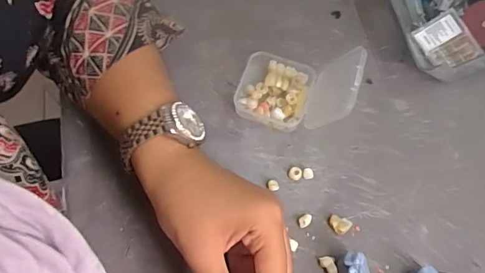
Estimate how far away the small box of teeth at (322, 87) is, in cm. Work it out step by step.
Edge pixels: (233, 94), (359, 86)
True span ≈ 9.5 cm
Apparent span = √((359 − 233)² + (94 − 86)²) = 126 px
Focal length ≈ 430 px
Depth = focal length × true span / apparent span = 430 × 9.5 / 126 = 32.4 cm
